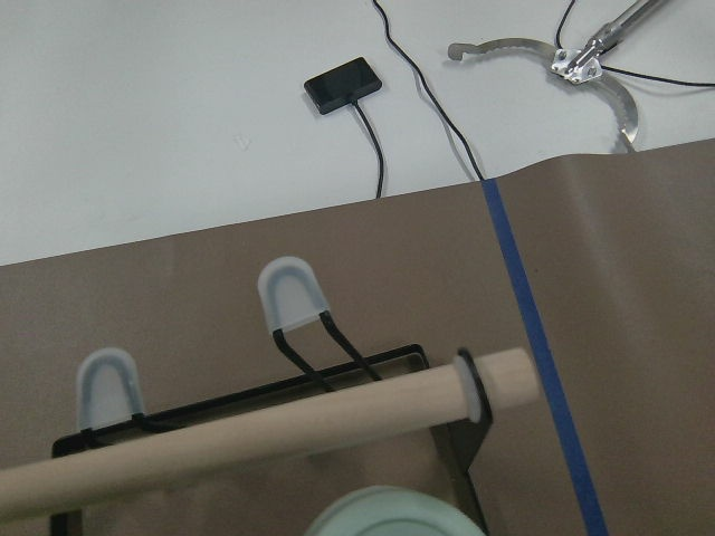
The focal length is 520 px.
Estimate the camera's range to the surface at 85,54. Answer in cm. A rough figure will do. ~64cm
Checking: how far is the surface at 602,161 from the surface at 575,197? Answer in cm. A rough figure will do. ~3cm
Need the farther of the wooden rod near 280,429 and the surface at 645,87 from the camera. the surface at 645,87
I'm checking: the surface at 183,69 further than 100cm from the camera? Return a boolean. false
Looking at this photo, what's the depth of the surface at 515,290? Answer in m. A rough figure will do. ~0.32m
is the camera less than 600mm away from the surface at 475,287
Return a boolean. true
